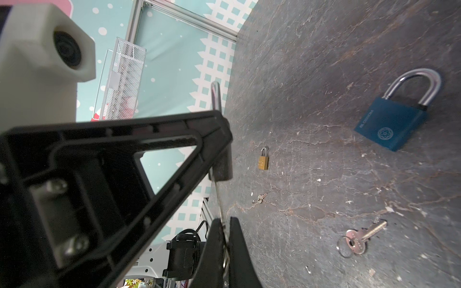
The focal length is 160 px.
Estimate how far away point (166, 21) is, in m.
0.698
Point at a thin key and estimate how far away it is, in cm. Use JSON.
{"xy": [360, 236], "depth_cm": 15.3}
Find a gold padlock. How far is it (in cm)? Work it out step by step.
Pixel: (263, 163)
Edge pixels: (262, 169), (264, 147)
Apparent span = √((264 - 262)² + (169 - 147)²) = 22 px
Actual span ≈ 4.7 cm
Depth = focal length · actual span / apparent span = 160 · 4.7 / 22 = 34.2 cm
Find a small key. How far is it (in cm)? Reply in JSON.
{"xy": [261, 196], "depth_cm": 31.6}
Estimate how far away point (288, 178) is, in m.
0.260
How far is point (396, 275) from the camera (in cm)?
12.8
